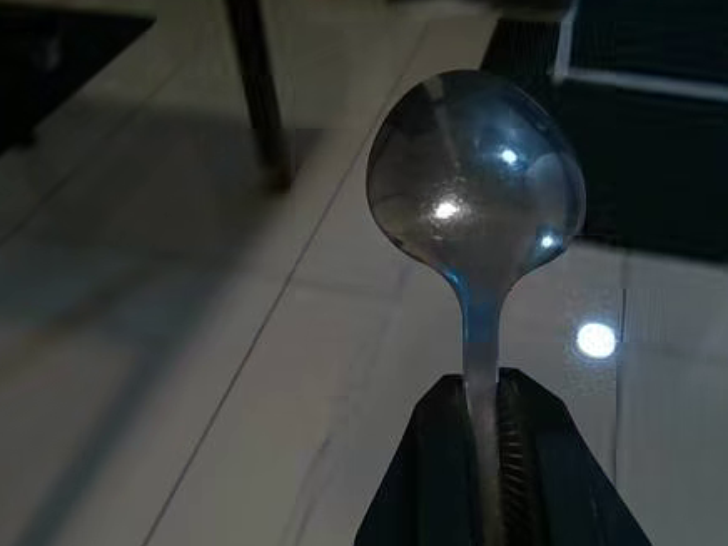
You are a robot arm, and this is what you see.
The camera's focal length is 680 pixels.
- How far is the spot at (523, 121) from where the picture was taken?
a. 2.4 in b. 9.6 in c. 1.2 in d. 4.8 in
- d
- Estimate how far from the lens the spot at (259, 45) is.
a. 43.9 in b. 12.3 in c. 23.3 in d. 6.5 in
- a
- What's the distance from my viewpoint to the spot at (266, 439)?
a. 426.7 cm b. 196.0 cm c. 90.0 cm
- c
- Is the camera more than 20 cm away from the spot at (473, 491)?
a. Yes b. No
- b
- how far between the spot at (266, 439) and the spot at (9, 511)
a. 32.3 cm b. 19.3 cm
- a
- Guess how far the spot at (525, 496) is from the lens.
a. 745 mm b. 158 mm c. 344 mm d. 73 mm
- d
